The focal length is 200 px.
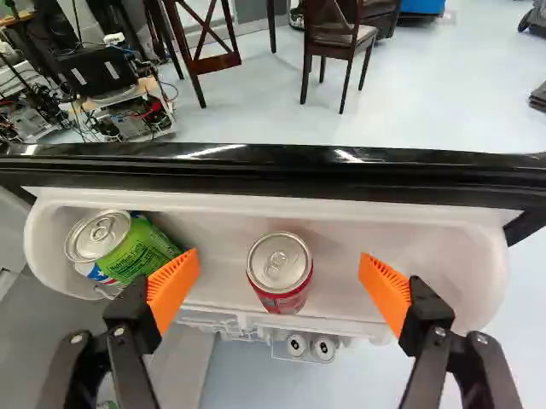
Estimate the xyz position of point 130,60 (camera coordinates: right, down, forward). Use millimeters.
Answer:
(-835, -846, 1101)

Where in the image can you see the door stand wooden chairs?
[340, 38]

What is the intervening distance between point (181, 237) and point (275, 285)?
5.77 inches

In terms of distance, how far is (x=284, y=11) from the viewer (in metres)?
2.968

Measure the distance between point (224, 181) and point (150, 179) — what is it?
6.3cm

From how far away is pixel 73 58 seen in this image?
3.180 ft

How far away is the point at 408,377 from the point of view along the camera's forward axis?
65.3 centimetres

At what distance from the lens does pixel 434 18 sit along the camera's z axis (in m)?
2.857

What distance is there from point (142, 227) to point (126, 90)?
56.24 inches

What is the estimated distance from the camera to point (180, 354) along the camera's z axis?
1.962 ft

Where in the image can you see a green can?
(129, 247)

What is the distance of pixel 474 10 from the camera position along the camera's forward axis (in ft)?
10.582

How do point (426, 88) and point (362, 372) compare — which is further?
point (426, 88)

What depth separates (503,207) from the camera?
0.139 m

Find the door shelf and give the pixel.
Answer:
[409,231]

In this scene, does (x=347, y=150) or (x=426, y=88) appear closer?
(x=347, y=150)

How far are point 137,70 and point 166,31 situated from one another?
88.5 centimetres

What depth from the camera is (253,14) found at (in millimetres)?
2731

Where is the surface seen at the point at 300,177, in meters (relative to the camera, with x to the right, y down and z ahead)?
(0.014, -0.025, 0.148)

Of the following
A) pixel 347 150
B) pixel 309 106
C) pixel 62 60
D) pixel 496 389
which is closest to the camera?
pixel 496 389
